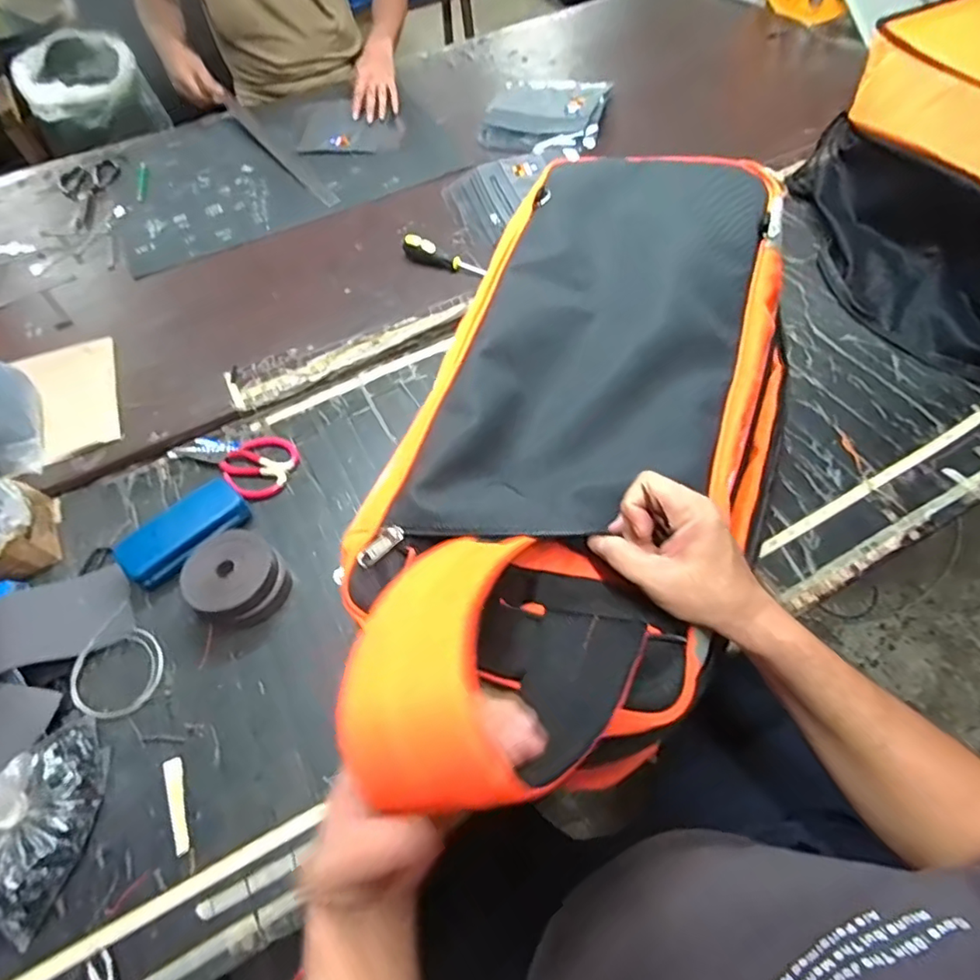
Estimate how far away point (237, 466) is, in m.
0.77
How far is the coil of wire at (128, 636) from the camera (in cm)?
61.0
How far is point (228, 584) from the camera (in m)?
0.60
